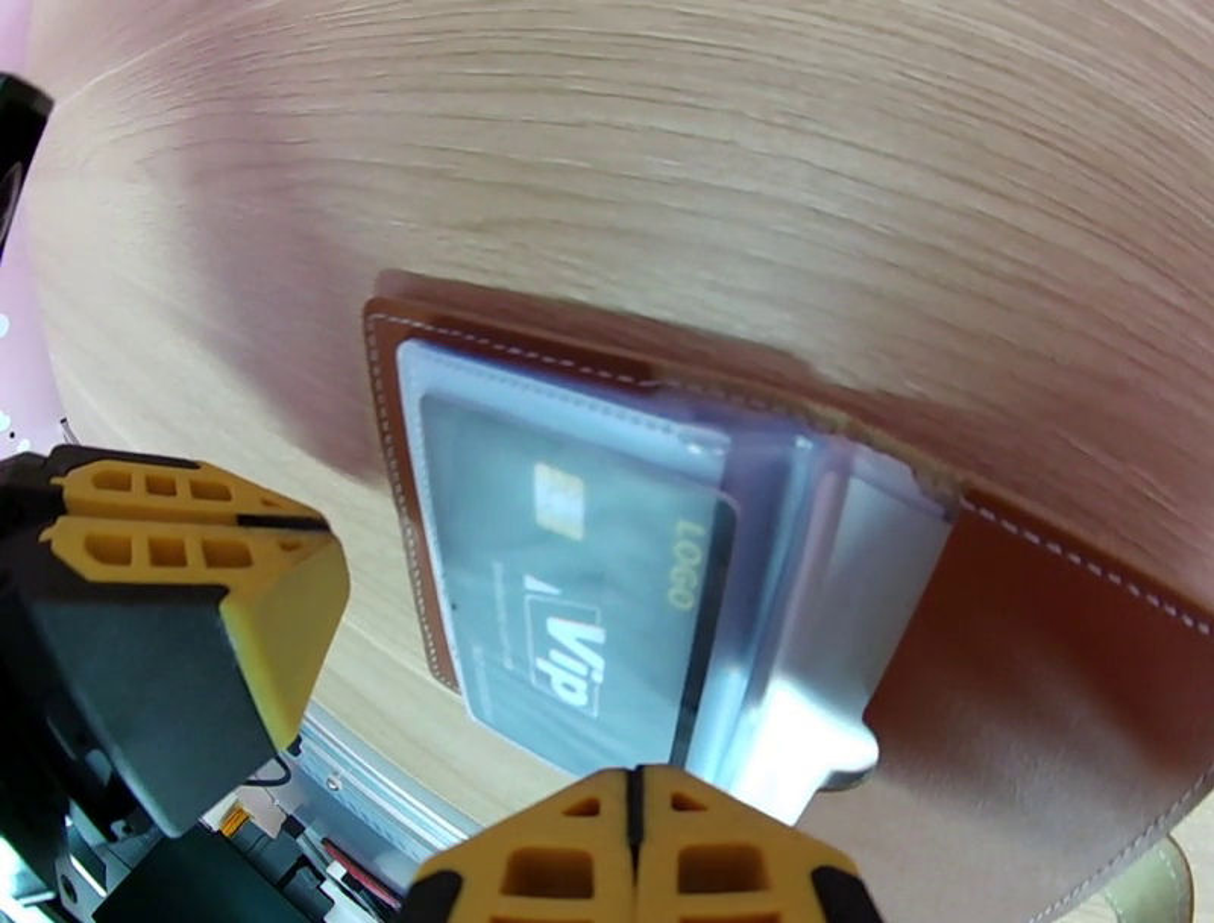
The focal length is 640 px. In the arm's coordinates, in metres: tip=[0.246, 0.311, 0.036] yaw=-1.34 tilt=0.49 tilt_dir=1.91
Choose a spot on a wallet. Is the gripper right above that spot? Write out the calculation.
Wallet: pixel (1038, 718)
Going straight down, the gripper lands at: (690, 715)
Gap right in the image ~ 0.060 m
Gap up in the image ~ 0.011 m
Image right, in the arm's axes = (cos(yaw), sin(yaw)) = (cos(-1.34), sin(-1.34)) = (0.229, -0.973)
Image up, in the arm's axes = (-sin(yaw), cos(yaw)) = (0.973, 0.229)
Move = gap right * image right + gap up * image up = 0.060 * (0.229, -0.973) + 0.011 * (0.973, 0.229) = (0.024, -0.056) m
Goal = tip + move = (0.246, 0.311) + (0.024, -0.056) = (0.270, 0.255) m
Length of the move = sqrt(0.024**2 + (-0.056)**2) = 0.061 m
Lined up (within 0.02 m)? 0.061 >= 0.02, so no
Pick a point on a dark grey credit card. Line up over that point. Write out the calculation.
Dark grey credit card: pixel (583, 559)
Going straight down, the gripper lands at: (690, 715)
Gap right in the image ~ -0.019 m
Gap up in the image ~ 0.027 m
Image right, in the arm's axes = (cos(yaw), sin(yaw)) = (cos(-1.34), sin(-1.34)) = (0.229, -0.973)
Image up, in the arm's axes = (-sin(yaw), cos(yaw)) = (0.973, 0.229)
Move = gap right * image right + gap up * image up = -0.019 * (0.229, -0.973) + 0.027 * (0.973, 0.229) = (0.022, 0.025) m
Goal = tip + move = (0.246, 0.311) + (0.022, 0.025) = (0.268, 0.336) m
Length of the move = sqrt(0.022**2 + 0.025**2) = 0.033 m
Lined up already (within 0.02 m)? 0.033 >= 0.02, so no
